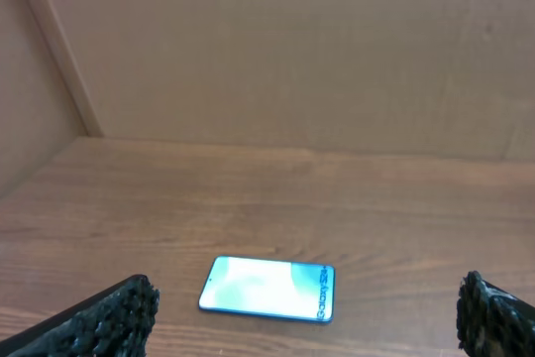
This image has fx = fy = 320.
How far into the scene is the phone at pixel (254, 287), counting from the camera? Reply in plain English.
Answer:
The photo places the phone at pixel (254, 287) at a depth of 39.4cm.
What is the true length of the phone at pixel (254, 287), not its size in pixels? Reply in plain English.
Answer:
The true length of the phone at pixel (254, 287), not its pixel size, is 15.7cm.
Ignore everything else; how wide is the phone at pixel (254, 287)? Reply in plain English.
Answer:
A gripper closing on the phone at pixel (254, 287) needs an opening of about 7.1cm.
